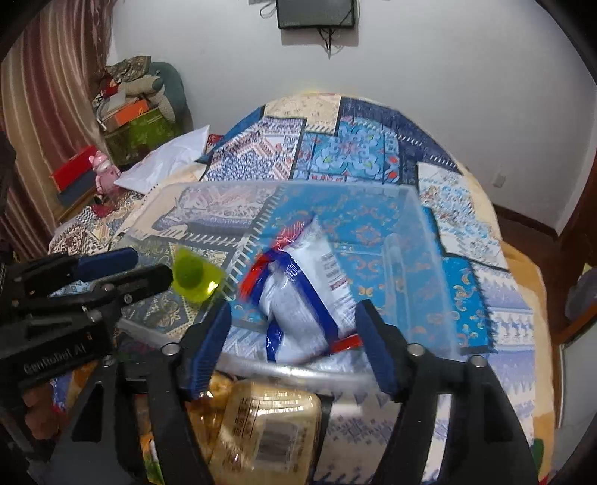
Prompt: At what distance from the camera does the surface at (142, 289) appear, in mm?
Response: 106

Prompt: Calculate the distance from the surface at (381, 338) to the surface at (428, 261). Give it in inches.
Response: 3.1

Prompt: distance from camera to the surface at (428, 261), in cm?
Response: 13.2

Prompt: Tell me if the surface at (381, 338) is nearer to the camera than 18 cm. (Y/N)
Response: Y

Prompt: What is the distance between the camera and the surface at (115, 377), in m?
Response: 0.052

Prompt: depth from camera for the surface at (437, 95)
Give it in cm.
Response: 84.2

